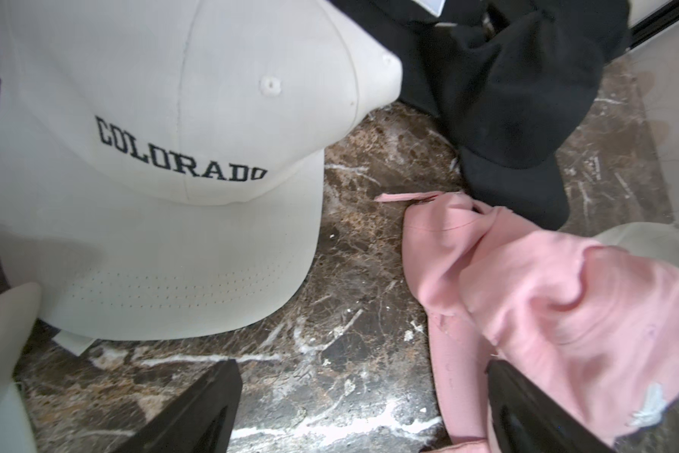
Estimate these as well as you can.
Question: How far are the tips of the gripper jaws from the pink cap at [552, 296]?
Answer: about 0.13 metres

